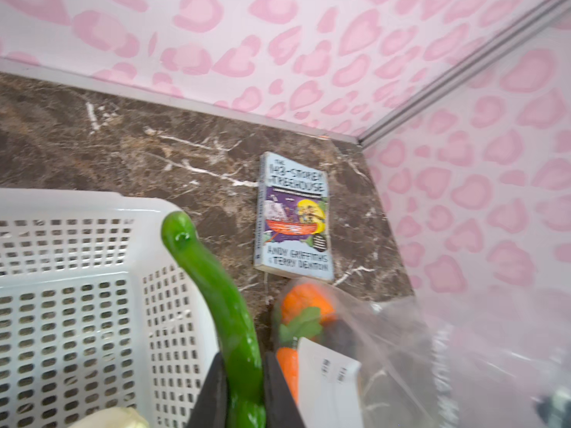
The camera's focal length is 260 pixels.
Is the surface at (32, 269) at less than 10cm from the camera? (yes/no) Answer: No.
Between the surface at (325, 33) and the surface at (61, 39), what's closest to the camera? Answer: The surface at (61, 39) is the nearer one.
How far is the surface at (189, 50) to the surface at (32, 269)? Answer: About 32.5cm.
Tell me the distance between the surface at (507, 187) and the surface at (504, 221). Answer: Best guess: 6.4cm.
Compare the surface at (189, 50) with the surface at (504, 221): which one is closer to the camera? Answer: The surface at (189, 50) is closest.
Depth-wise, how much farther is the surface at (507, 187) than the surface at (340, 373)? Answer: 36.9cm farther.
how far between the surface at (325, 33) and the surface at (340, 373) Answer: Best guess: 43.9cm.
